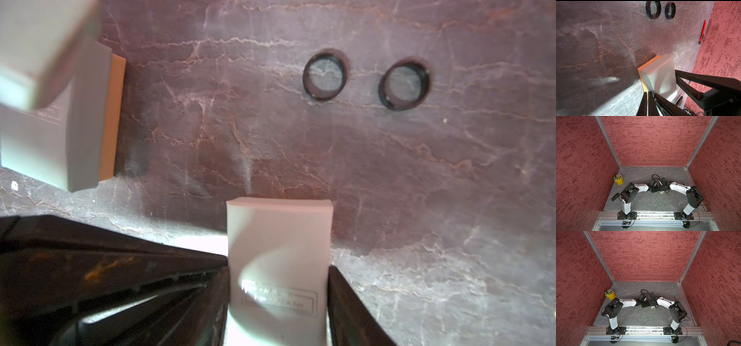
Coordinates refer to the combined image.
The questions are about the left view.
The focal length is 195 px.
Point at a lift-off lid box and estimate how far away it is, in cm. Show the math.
Position in the image: (279, 228)
Endpoints: (229, 270), (328, 274)
Size in the image = √((328 − 229)² + (274 − 270)²) = 99 px
True size ≈ 4.6 cm
Distance = focal length × true size / size in the image = 195 × 4.6 / 99 = 9.1 cm
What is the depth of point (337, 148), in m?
0.12
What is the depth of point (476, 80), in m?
0.10
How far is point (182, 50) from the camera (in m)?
0.12
